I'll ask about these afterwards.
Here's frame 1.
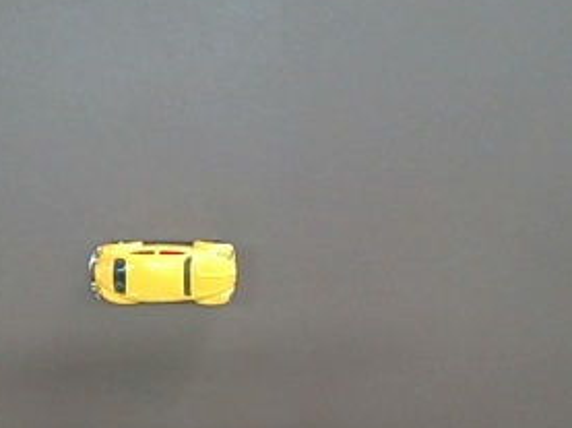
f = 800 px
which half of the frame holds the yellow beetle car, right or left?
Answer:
left
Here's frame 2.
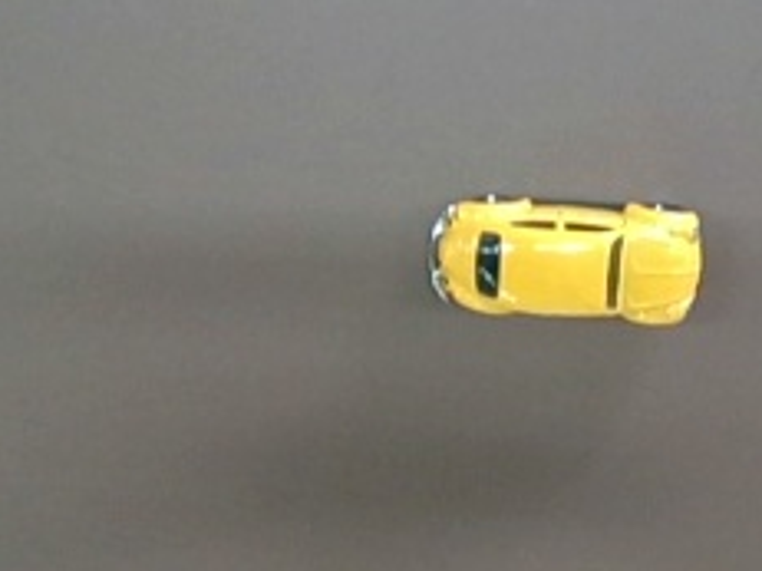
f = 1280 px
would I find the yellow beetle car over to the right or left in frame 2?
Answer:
right
